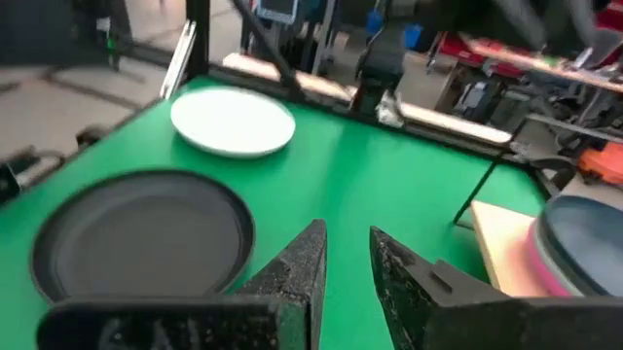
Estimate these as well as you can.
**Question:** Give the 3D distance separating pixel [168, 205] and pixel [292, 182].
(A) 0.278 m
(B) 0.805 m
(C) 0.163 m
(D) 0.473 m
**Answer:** C

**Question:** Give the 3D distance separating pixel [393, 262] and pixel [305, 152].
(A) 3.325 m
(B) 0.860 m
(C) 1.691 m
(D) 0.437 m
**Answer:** D

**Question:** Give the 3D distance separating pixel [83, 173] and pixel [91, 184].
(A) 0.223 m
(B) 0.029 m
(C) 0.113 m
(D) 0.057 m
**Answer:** D

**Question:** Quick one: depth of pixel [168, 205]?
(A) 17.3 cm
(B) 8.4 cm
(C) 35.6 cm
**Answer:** C

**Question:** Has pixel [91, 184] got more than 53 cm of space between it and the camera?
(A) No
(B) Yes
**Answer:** A

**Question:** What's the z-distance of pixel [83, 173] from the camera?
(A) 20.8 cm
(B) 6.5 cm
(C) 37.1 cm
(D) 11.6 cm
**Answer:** C

